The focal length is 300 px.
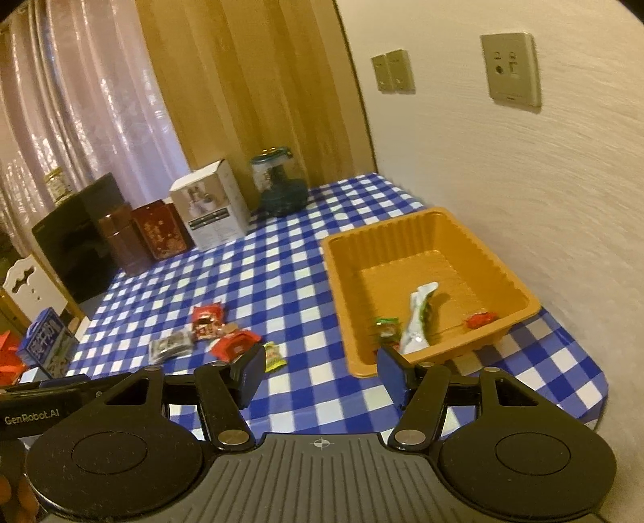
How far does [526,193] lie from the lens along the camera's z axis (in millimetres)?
304

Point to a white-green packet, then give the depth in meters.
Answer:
[417, 322], 0.346 meters

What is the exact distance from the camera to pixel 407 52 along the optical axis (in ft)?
1.357

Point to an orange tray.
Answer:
(342, 290)

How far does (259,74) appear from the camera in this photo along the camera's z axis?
0.640 m

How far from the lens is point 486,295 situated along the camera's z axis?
0.352 m

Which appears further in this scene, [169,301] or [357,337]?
[169,301]

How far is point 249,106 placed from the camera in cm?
68.5

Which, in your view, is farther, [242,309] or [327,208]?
[327,208]

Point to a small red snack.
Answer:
(479, 320)

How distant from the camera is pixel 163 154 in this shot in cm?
142.7

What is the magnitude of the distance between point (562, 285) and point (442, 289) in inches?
6.94

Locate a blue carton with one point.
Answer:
(48, 348)

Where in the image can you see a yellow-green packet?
[275, 356]

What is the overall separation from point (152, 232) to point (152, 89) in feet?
3.626

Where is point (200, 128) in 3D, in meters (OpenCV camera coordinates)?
(-0.320, -0.398, 0.686)

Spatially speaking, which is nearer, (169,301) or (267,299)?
(267,299)

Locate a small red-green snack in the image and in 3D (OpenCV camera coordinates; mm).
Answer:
(387, 326), at (84, 61, 368)

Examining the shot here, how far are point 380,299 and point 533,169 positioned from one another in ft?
0.913

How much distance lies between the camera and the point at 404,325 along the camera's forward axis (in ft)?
1.248

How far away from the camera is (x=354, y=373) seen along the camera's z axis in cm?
27.0

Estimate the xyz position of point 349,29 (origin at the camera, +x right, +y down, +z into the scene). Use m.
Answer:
(0.074, -0.647, 0.582)

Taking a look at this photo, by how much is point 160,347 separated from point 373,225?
1.337 ft
